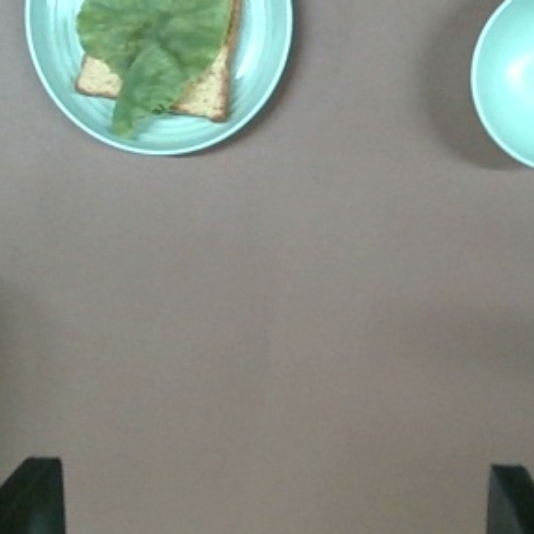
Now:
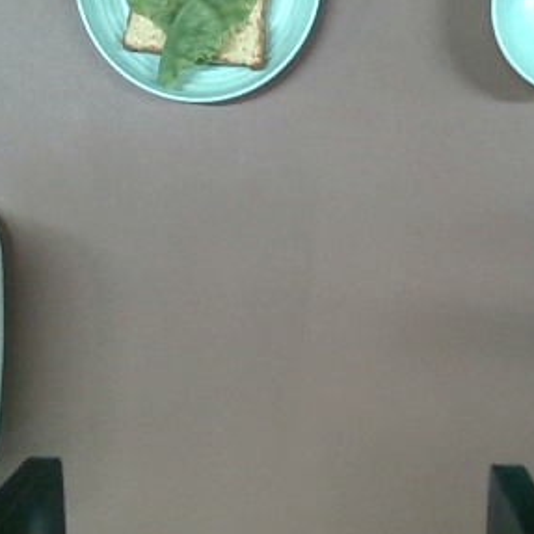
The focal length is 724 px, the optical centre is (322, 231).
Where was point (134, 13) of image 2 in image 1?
[89, 57]
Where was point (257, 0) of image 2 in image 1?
[221, 49]
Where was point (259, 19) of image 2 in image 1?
[223, 69]
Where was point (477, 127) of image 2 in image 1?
[453, 194]
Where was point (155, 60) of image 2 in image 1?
[110, 106]
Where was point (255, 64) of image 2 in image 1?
[217, 116]
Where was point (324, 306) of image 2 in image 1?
[281, 375]
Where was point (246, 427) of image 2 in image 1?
[193, 499]
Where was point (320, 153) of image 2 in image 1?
[284, 213]
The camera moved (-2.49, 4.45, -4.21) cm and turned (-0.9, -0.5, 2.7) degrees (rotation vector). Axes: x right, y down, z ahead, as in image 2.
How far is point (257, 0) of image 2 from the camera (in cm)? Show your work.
In image 1: (221, 49)
Lens distortion: small
With the camera's turn undone = (221, 49) rotated by (0.9, 0.5, -2.7) degrees = (218, 42)
Parallax in y = 42 - 0 = 42 px
Pixels from centre = 42 - 231 = -189 px
Depth = (focal length * move down - pixels from centre * move ahead) / parallax = (724 * 4.45 - (-189) * (-4.21)) / 42 = (3221.8 - 795.69) / 42 = 2426.11 / 42 = 57.8 cm
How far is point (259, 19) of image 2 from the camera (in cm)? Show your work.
In image 1: (223, 69)
Lens distortion: small
With the camera's turn undone = (223, 69) rotated by (0.9, 0.5, -2.7) degrees = (221, 62)
Parallax in y = 62 - 19 = 43 px
Pixels from centre = 62 - 231 = -169 px
Depth = (focal length * move down - pixels from centre * move ahead) / parallax = (724 * 4.45 - (-169) * (-4.21)) / 43 = (3221.8 - 711.49) / 43 = 2510.31 / 43 = 58.4 cm
